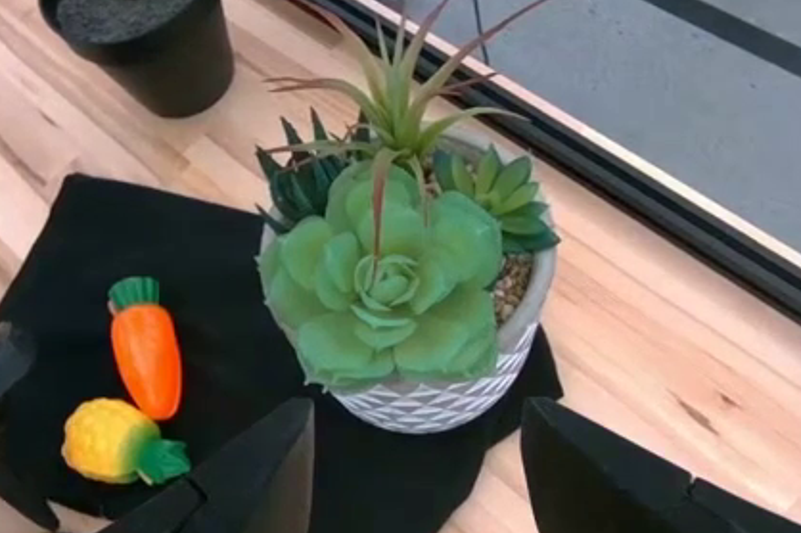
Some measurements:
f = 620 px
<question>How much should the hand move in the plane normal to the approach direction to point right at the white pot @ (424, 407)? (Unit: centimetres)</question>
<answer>The alignment correction needed for the white pot @ (424, 407) in the end effector's frame is 1.6 cm to the right and 9.1 cm down.</answer>
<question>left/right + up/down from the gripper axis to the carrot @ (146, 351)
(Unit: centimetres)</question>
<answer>To center the carrot @ (146, 351) on the tool axis, the gripper moves 14.8 cm to the left and 9.8 cm down.</answer>
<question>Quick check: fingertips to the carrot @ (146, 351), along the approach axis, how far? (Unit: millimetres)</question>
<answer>255 mm.</answer>
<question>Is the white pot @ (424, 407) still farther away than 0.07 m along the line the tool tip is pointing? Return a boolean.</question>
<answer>True</answer>
